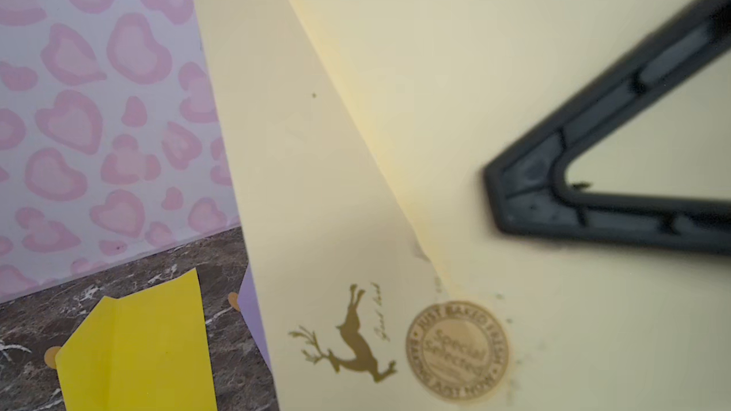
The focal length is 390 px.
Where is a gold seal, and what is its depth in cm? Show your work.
Pixel: (457, 344)
Edge pixels: (406, 351), (508, 351)
Size in pixels = 508 - 406 = 102 px
Physical size ~ 2.3 cm
Depth = focal length * physical size / size in pixels = 390 * 2.3 / 102 = 8.8 cm
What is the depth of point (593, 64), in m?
0.081
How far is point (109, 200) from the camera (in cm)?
54.3
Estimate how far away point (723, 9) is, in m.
0.067
